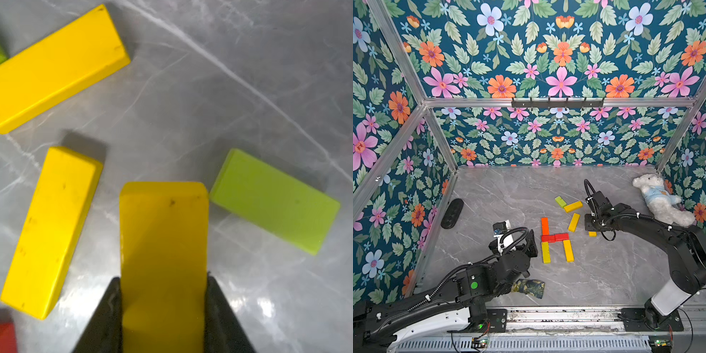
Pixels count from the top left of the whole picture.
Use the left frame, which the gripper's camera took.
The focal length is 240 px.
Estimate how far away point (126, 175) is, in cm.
14.7
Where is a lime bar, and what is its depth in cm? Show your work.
Location: (275, 200)
Edges: (219, 172), (328, 229)
Size in the image = √((328 − 219)² + (229 − 172)²) = 123 px
True size ≈ 6.2 cm
Distance from the camera = focal length × true size ÷ size in the image = 240 × 6.2 ÷ 123 = 12.1 cm
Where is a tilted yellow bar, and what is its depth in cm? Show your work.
Location: (52, 231)
Edges: (23, 311), (78, 152)
Size in the image = √((78 − 23)² + (311 − 152)²) = 168 px
True size ≈ 9.3 cm
Distance from the camera = focal length × true size ÷ size in the image = 240 × 9.3 ÷ 168 = 13.3 cm
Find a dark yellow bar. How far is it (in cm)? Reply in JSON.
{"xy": [164, 234], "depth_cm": 7.6}
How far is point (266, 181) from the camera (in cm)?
12.8
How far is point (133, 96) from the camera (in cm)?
14.5
